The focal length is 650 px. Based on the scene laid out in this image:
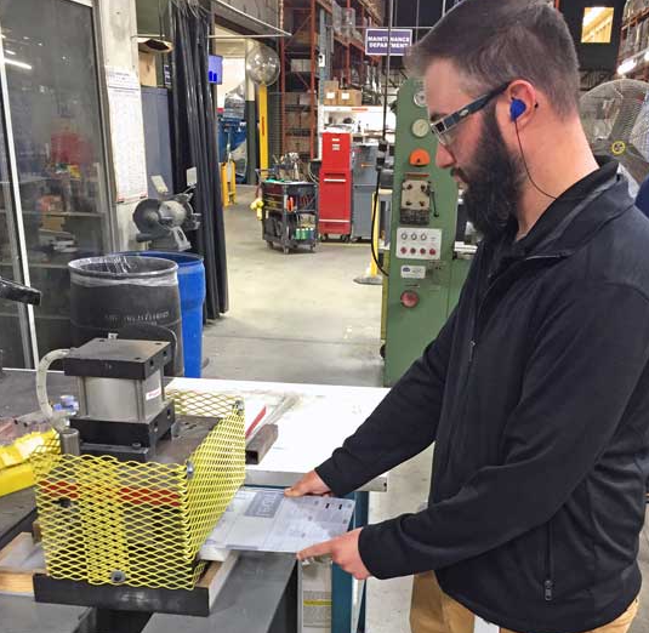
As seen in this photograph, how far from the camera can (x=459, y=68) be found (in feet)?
2.76

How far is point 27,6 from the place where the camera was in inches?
118

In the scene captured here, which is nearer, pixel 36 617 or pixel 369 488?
pixel 36 617

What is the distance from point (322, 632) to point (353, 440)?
0.56 m

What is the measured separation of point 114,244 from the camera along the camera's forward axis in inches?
140

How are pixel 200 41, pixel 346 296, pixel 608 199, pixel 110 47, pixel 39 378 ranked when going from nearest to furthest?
pixel 608 199
pixel 39 378
pixel 110 47
pixel 200 41
pixel 346 296

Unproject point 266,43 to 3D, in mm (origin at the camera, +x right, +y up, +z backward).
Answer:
(-954, 4492, -10697)

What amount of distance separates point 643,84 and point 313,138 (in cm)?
852

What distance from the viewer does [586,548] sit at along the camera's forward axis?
0.84 meters

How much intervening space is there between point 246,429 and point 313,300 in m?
4.00

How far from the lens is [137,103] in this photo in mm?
3700

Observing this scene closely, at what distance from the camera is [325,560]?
0.99m

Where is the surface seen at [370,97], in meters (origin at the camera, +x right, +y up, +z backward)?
(0.92, 4.34, -12.85)

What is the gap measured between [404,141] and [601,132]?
86 cm

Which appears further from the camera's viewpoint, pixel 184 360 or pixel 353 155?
pixel 353 155

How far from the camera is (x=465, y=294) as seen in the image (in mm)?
1019

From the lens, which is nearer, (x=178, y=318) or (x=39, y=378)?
(x=39, y=378)

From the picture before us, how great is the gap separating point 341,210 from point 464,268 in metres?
4.30

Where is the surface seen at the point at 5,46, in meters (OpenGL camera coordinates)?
(-1.39, 1.18, -2.87)

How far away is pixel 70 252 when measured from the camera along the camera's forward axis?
3.42 meters

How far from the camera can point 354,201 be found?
736cm

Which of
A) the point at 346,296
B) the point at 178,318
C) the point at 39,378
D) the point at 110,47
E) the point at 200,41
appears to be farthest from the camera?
the point at 346,296

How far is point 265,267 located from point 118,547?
569cm
